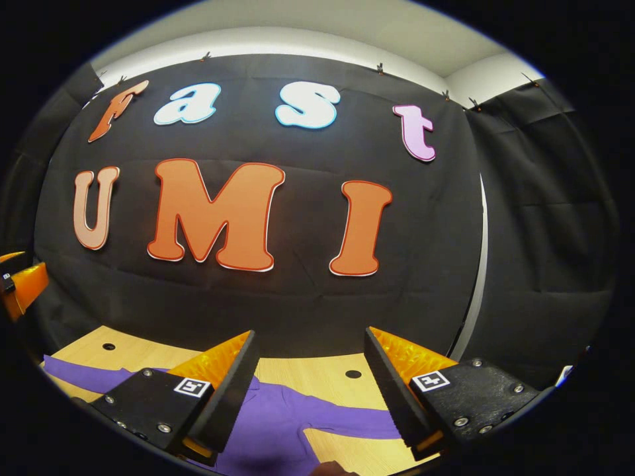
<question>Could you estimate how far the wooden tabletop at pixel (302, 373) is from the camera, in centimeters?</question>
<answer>About 54.9 centimetres.</answer>
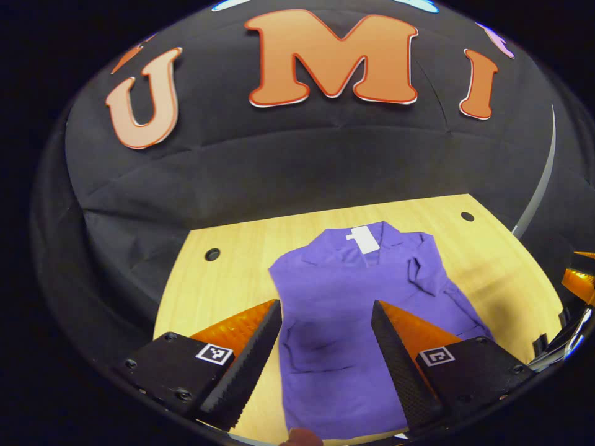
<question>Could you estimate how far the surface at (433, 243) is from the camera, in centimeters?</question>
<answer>About 44.7 centimetres.</answer>
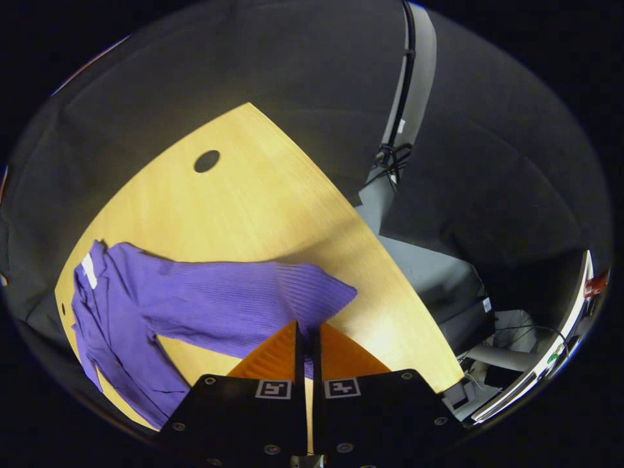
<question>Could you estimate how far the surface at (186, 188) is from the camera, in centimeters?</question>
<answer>About 30.5 centimetres.</answer>
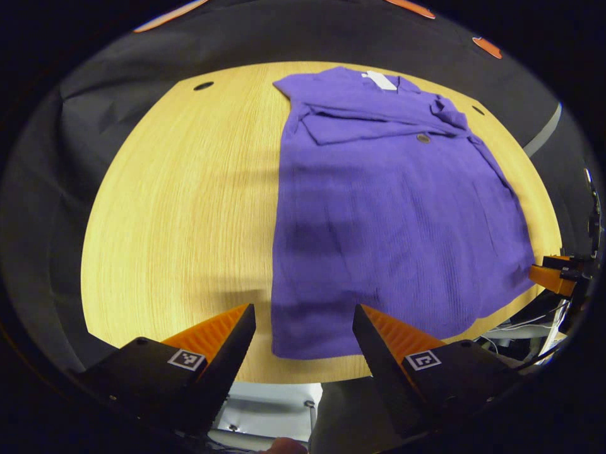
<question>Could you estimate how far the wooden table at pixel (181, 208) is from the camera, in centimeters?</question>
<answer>About 21.9 centimetres.</answer>
